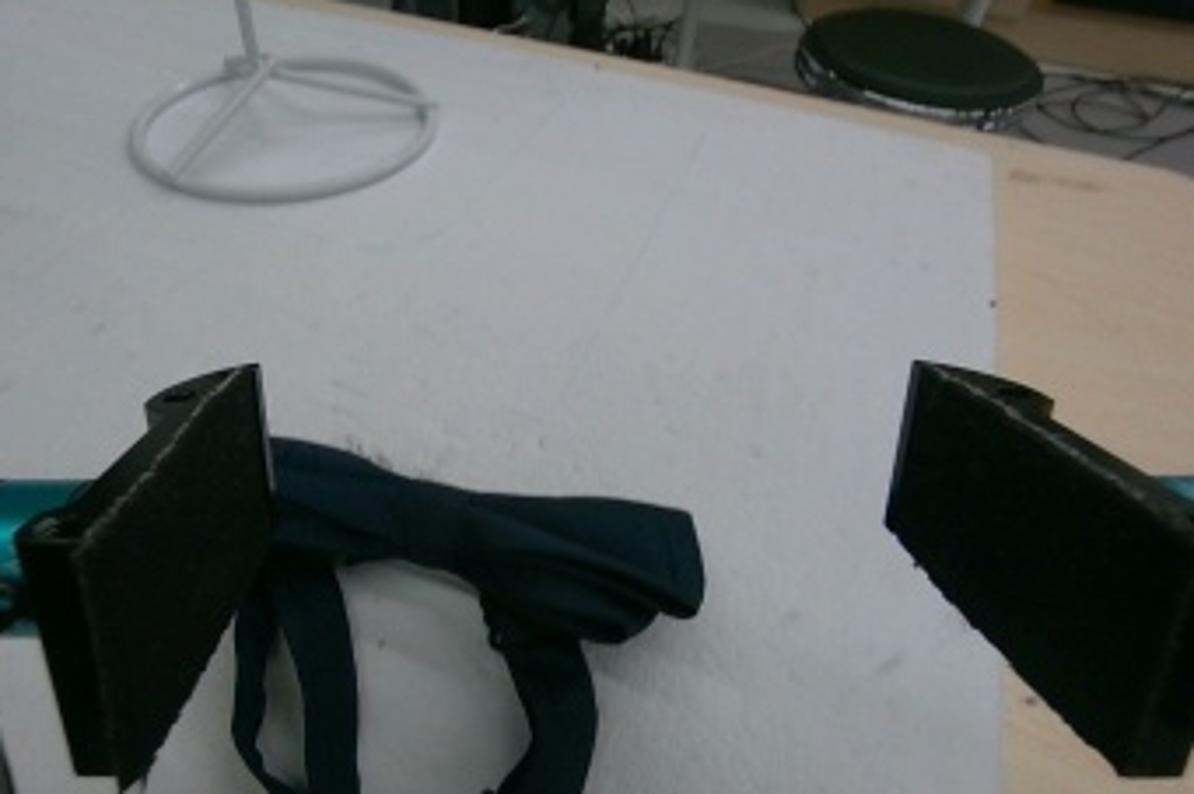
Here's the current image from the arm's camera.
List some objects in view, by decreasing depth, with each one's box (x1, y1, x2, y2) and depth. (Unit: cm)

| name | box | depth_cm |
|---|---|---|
| dark green round stool | [795, 10, 1043, 129] | 101.8 |
| dark navy bow tie | [235, 441, 704, 794] | 15.4 |

